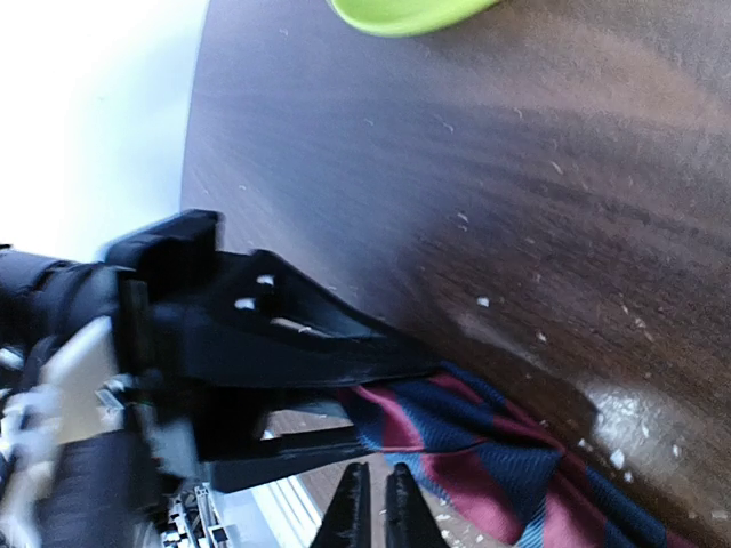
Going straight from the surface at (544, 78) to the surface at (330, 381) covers 10.6cm.
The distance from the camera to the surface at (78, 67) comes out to 42.3cm.
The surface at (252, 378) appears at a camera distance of 10.3cm.
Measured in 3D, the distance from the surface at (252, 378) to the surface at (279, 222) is 15.0cm.
